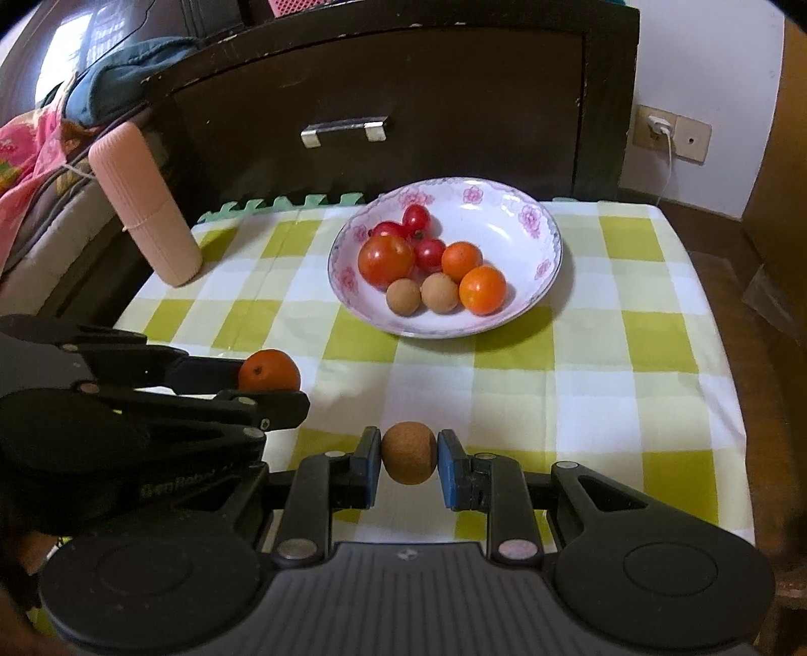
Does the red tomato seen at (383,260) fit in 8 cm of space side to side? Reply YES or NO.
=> YES.
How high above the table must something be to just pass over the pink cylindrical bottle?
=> 19 cm.
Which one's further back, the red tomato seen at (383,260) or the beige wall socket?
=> The beige wall socket.
